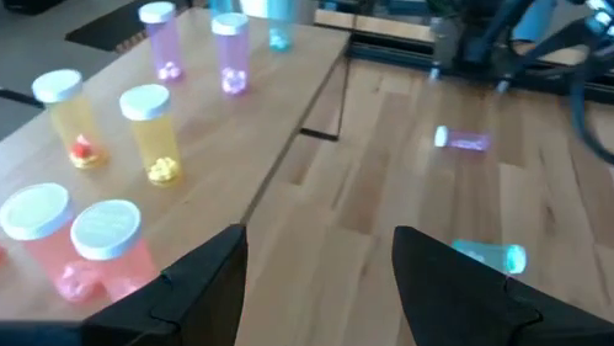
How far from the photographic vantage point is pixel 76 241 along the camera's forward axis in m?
0.149

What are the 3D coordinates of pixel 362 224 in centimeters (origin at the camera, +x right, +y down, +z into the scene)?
(5.9, 5.5, 43.0)

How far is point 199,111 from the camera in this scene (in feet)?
1.034

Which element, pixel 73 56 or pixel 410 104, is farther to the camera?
pixel 73 56

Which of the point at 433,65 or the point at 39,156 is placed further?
the point at 433,65

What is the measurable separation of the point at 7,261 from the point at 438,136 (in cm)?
48.0

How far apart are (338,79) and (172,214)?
46.8 cm

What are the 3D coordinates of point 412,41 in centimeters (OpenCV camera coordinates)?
(18.8, -23.5, 72.0)

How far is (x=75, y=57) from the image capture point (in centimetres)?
236.9

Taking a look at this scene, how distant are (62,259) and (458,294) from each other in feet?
0.565

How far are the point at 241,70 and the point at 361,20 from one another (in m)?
0.553

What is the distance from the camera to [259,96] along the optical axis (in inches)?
13.18

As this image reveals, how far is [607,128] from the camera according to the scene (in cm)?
57.8

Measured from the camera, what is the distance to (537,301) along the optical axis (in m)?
0.068

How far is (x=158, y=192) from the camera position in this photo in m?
0.251

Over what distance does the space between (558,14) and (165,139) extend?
0.583m

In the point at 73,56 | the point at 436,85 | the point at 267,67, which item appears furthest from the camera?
the point at 73,56

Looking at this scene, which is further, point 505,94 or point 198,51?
point 505,94

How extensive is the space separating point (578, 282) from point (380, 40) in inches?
19.52

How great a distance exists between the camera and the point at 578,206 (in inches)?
18.27

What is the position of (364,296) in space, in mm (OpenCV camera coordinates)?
(53, 113, 368)

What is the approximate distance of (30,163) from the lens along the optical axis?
265mm

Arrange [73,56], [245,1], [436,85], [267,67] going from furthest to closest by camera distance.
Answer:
[73,56], [436,85], [245,1], [267,67]
